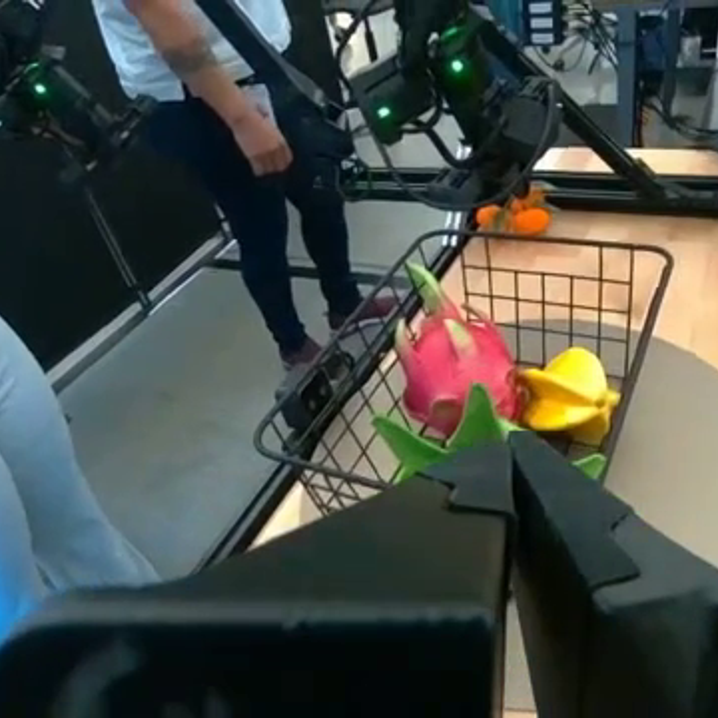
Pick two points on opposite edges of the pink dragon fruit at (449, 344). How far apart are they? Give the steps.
Real span ≈ 8.1 cm
Edge pixels: (399, 357), (498, 333)
Span in the image = √((498 - 399)² + (357 - 333)²) = 102 px
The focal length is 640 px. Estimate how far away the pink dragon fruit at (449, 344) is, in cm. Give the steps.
Distance from the camera = focal length · real span / span in the image = 640 · 8.1 / 102 = 50.8 cm
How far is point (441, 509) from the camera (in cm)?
7.5
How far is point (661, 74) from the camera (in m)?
3.047
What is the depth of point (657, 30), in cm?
312.6
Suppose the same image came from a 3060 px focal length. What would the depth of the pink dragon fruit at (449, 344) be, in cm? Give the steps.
Distance from the camera = focal length · real span / span in the image = 3060 · 8.1 / 102 = 243.0 cm
